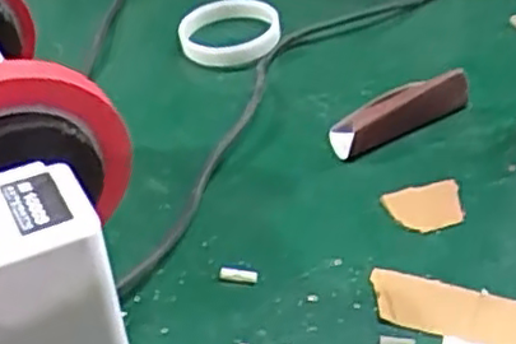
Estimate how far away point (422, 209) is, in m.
0.555
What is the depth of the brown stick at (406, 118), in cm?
60.1
